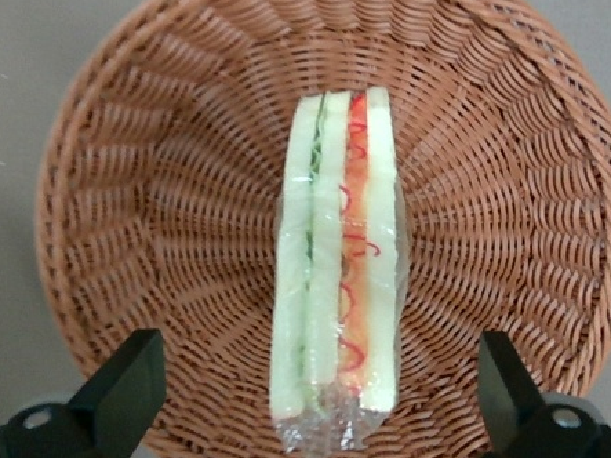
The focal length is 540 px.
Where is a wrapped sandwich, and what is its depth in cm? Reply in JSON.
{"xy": [334, 272], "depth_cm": 21.2}
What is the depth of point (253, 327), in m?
0.313
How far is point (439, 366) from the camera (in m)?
0.315
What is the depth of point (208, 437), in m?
0.295
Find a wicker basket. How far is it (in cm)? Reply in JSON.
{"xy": [526, 145], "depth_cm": 29.1}
